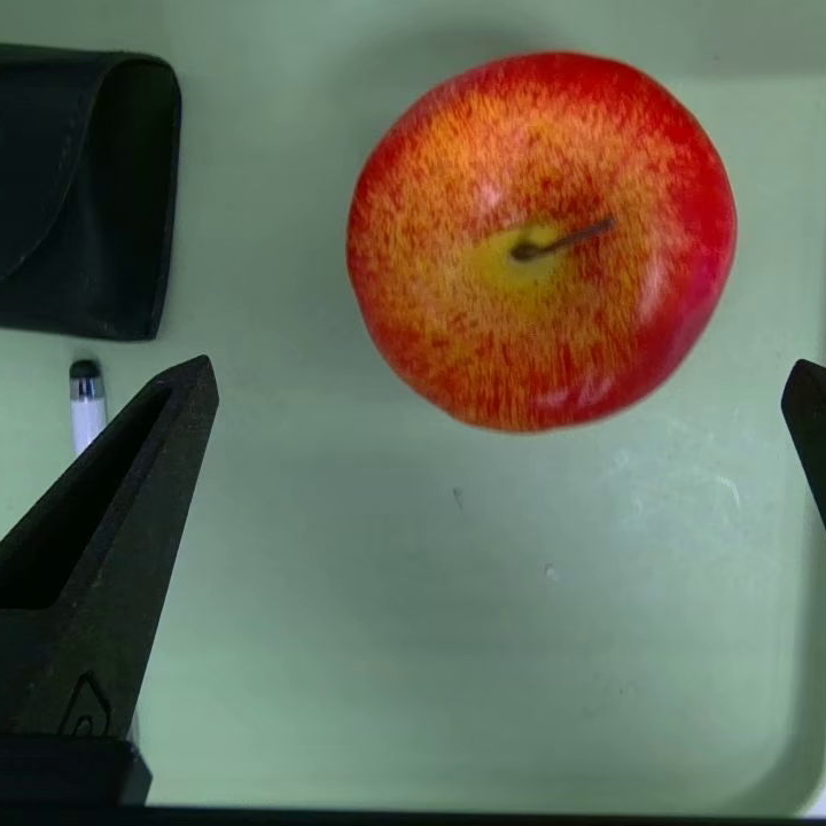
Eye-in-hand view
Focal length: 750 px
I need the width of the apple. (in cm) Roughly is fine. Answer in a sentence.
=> It's about 7 centimeters across.
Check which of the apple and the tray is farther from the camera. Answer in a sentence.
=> The farther one is the tray.
